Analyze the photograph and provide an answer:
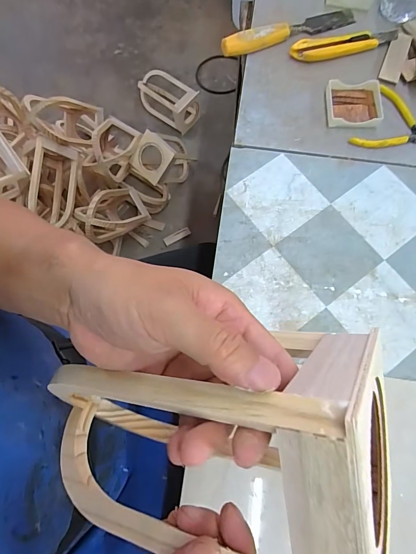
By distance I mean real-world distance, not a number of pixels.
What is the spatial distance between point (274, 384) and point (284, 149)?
0.416 meters

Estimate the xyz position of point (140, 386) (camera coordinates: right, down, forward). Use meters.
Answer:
(-0.040, 0.065, 0.195)

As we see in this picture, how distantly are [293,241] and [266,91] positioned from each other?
249 mm

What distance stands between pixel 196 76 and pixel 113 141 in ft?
1.691

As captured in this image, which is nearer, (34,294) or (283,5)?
(34,294)

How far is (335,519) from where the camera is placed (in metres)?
0.140

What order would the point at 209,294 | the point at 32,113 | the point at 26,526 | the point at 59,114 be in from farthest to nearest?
the point at 59,114 → the point at 32,113 → the point at 26,526 → the point at 209,294

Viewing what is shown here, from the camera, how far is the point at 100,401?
31.9 cm

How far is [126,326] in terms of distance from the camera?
0.535 feet

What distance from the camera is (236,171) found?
1.570ft

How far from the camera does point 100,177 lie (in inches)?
41.31

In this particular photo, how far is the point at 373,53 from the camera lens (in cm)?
51.6

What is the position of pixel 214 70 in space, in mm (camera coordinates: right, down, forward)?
(27, -872, 1390)

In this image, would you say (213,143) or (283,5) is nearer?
(283,5)

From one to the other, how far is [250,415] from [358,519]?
0.188ft

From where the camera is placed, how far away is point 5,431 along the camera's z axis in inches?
9.74

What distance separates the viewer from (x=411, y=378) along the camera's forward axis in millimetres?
398

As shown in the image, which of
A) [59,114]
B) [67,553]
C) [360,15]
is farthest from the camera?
[59,114]

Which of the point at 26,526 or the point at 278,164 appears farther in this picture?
the point at 278,164

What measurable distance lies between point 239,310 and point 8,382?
210 millimetres

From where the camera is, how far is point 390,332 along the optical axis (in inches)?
16.29

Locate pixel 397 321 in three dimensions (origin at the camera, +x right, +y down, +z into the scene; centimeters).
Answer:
(24.0, 5.7, 41.8)

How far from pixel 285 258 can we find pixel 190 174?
92.5 cm
